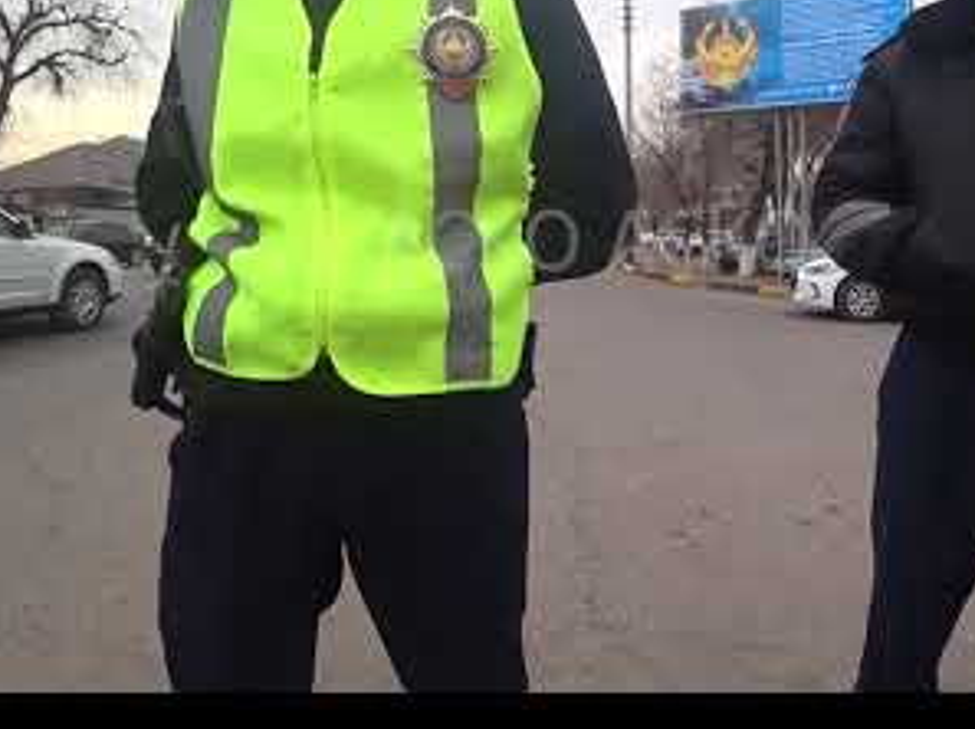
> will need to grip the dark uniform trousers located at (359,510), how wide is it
Approximately 42 centimeters
